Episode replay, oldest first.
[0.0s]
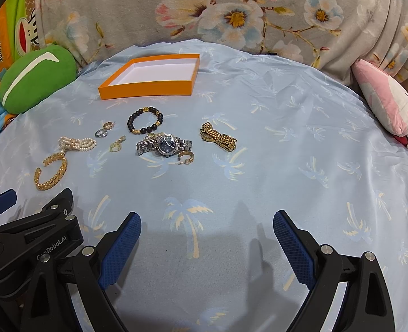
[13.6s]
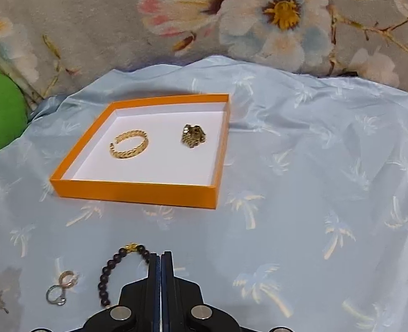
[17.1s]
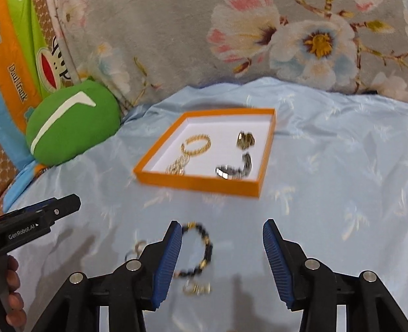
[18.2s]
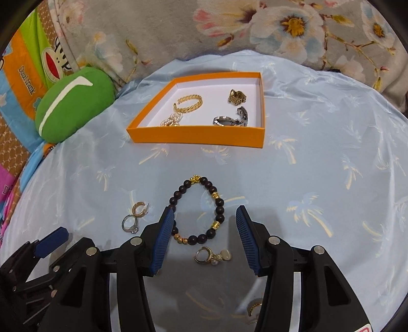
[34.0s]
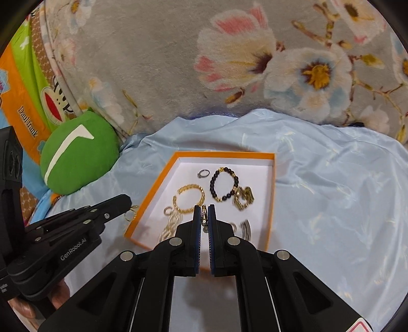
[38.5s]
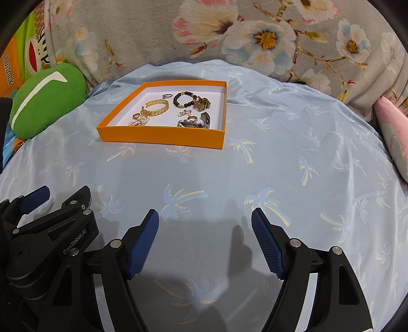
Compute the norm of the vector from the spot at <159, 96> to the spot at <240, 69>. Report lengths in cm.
22.4
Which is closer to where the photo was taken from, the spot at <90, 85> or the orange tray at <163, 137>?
orange tray at <163, 137>
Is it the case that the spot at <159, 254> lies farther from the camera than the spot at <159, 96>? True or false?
false
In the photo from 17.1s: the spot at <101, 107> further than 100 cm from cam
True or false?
false
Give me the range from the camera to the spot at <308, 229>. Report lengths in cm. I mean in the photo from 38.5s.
13.1
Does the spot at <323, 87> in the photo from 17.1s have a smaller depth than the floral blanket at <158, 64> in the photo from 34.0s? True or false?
false
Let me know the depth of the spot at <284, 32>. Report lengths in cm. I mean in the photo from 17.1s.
35.6
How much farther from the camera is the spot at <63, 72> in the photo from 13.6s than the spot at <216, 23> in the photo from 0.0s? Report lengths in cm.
8.2
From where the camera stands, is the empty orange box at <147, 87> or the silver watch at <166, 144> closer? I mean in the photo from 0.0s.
silver watch
